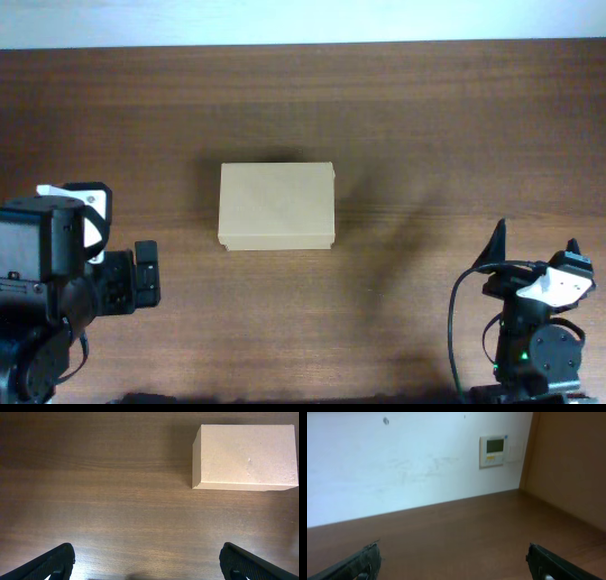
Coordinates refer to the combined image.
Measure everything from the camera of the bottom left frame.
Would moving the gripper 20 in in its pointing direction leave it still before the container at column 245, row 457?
No.
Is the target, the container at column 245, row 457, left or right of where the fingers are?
Right.
